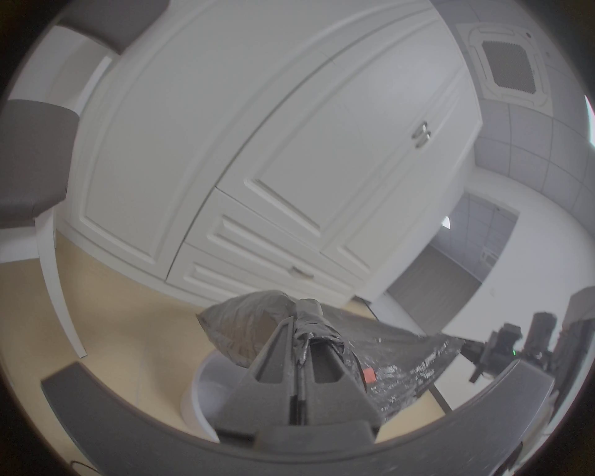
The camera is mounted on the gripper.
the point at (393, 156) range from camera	0.464 metres
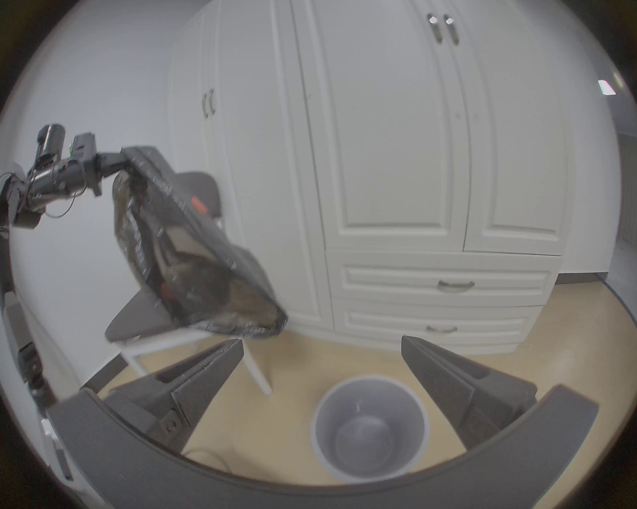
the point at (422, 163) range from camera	0.339 metres
